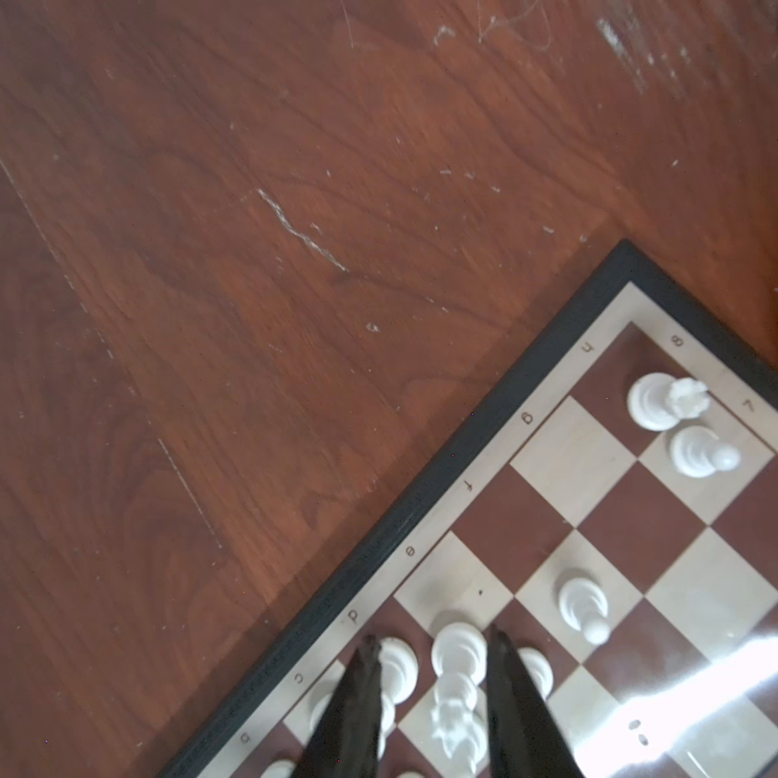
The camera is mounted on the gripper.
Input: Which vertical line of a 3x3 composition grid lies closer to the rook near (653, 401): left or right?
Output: right
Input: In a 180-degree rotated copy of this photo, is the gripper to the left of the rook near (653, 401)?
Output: no
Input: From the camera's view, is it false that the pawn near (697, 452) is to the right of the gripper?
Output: no
